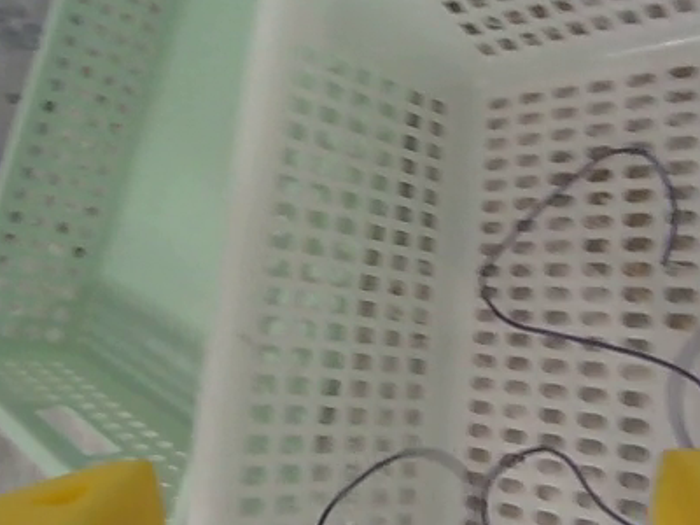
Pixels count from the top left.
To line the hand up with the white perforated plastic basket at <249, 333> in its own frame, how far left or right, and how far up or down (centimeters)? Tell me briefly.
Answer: Shift 5.3 cm to the left and 6.2 cm down.
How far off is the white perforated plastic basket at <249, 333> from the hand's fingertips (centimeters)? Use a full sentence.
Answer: The Euclidean distance from the gripper fingertips to the white perforated plastic basket at <249, 333> is 15.3 cm.
